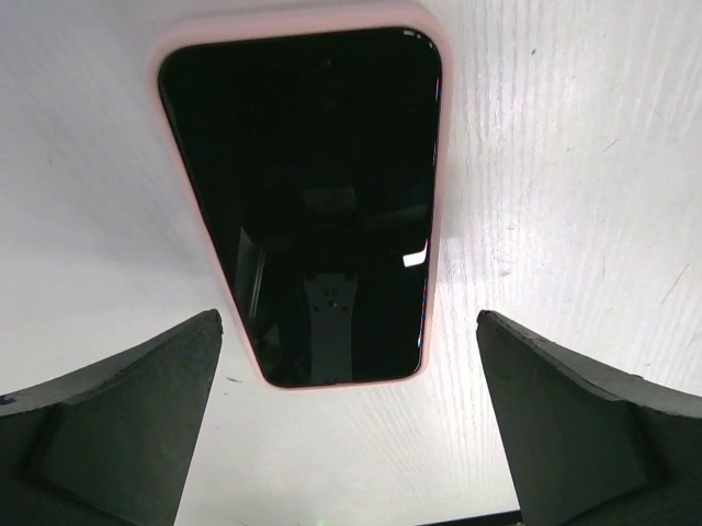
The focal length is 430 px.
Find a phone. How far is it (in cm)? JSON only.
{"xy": [305, 115], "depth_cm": 11.0}
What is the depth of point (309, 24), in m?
0.097
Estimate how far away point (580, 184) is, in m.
0.140
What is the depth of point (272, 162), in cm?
11.9
